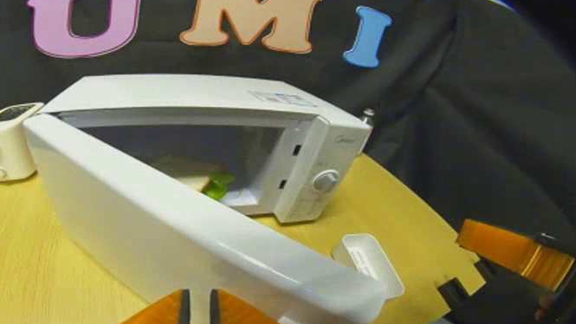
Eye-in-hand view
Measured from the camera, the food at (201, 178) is 0.386 meters away.
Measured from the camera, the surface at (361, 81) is 0.836 meters away.
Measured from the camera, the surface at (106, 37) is 0.472 meters away.
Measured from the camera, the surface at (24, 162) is 0.354 meters away.
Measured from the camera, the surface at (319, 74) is 0.753 meters away.
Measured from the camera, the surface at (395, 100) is 0.878 meters away.
